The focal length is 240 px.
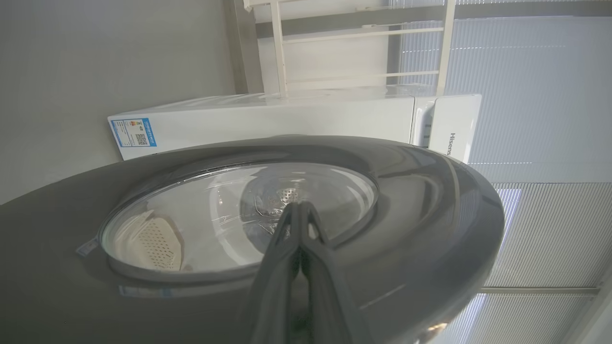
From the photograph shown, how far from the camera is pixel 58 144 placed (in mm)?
416

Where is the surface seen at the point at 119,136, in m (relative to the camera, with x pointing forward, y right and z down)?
(0.531, -0.429, -0.071)

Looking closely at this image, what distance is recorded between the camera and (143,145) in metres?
0.529

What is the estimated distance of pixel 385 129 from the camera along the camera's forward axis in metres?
0.443

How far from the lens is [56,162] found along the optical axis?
16.27 inches

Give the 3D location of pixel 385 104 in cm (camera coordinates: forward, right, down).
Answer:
(42.7, 14.4, -11.5)

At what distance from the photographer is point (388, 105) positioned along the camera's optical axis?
42.7cm

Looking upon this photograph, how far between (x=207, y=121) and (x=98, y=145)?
247mm

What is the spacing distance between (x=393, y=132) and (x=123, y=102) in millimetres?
609

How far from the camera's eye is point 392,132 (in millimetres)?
443

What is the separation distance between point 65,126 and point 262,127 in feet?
1.224

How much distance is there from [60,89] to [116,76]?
0.421 feet

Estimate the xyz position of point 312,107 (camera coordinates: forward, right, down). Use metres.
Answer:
(0.448, 0.014, -0.114)

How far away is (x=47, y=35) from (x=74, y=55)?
0.164 ft

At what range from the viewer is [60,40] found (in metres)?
0.414

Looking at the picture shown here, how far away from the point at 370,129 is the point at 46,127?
587 mm

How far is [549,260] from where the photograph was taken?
1112 millimetres

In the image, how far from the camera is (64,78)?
425 mm
